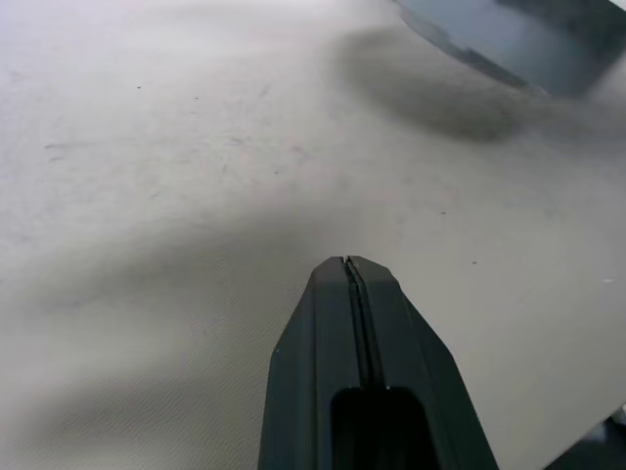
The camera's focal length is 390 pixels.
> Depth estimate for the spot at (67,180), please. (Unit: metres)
About 0.135 metres
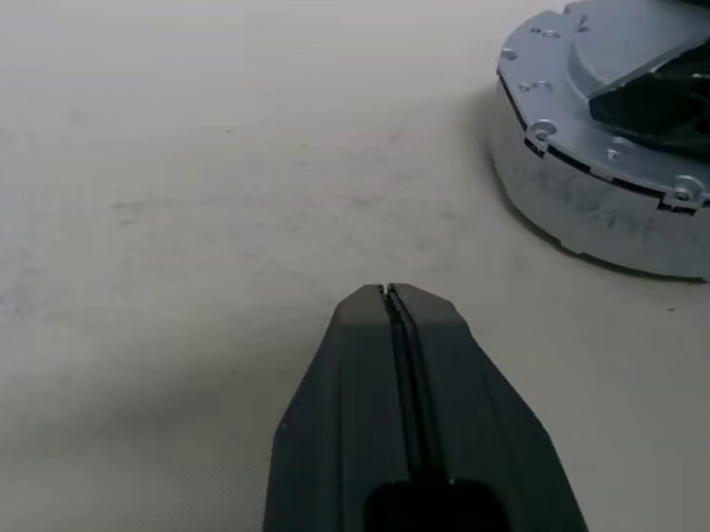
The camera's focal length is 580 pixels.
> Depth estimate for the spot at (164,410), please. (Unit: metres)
About 0.116 metres
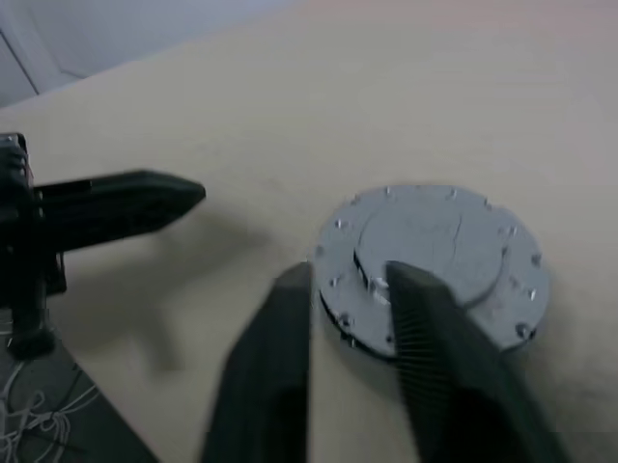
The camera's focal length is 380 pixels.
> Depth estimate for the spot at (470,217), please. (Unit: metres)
About 0.146 metres
